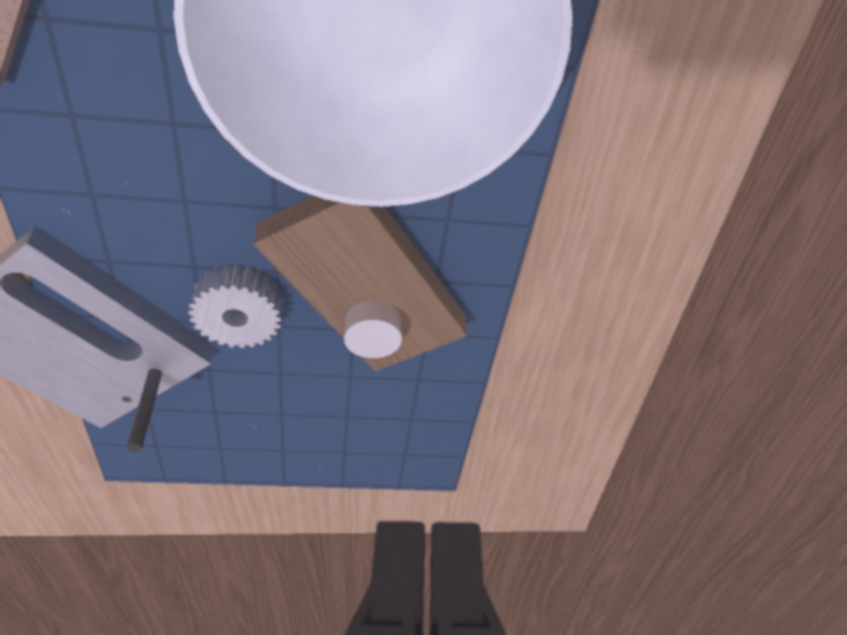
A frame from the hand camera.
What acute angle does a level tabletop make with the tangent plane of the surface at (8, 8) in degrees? 0
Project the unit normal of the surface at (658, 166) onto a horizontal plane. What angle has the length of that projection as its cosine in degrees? 90
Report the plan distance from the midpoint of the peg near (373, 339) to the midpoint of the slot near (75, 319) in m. 0.166
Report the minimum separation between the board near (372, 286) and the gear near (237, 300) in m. 0.017
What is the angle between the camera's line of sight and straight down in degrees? 47
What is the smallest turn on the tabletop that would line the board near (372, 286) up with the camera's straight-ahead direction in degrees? 27
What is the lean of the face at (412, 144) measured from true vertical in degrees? 38
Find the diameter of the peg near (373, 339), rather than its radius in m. 0.031
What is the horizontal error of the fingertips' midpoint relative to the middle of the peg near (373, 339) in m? 0.173
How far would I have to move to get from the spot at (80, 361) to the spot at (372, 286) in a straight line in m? 0.186
